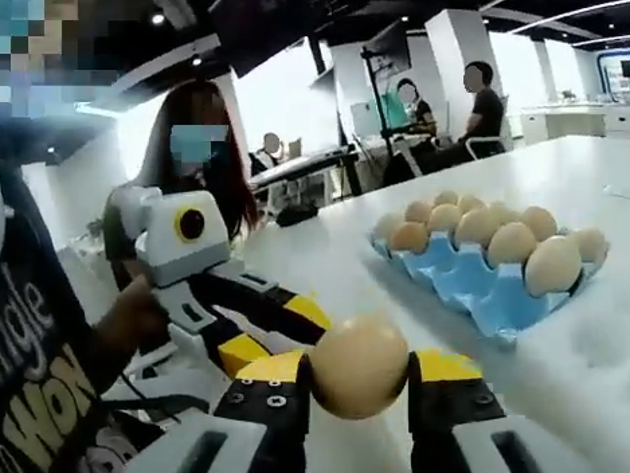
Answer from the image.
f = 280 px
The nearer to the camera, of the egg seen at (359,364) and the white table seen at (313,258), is the egg.
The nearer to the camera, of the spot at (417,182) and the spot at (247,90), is the spot at (417,182).
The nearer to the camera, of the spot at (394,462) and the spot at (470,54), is the spot at (394,462).
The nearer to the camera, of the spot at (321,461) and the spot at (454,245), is the spot at (321,461).
